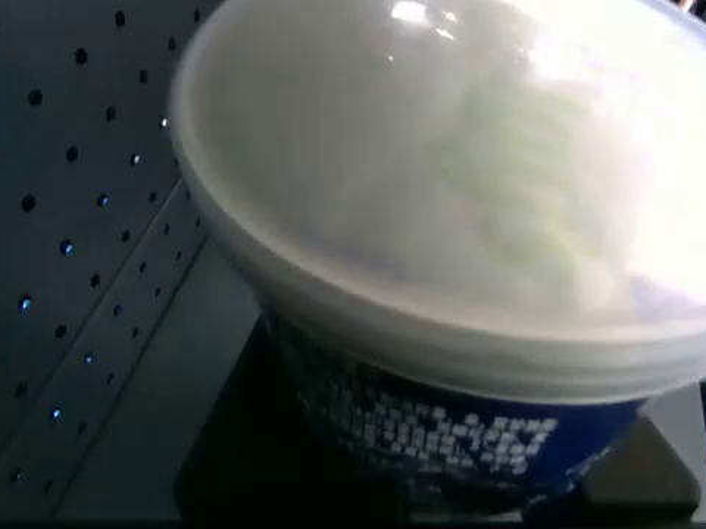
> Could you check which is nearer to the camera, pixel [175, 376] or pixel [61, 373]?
That's pixel [61, 373].
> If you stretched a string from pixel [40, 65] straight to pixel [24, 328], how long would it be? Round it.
Just about 9 centimetres.
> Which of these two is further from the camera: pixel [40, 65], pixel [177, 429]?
Pixel [177, 429] sits farther back.
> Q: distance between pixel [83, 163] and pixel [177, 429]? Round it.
Best guess: 12 centimetres.
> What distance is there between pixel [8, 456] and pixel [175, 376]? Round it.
Estimated: 8 centimetres.
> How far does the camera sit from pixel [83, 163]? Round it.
18 centimetres.
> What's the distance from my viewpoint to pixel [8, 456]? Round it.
Roughly 18 centimetres from the viewpoint.
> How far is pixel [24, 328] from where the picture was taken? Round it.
I'd say 17 centimetres.
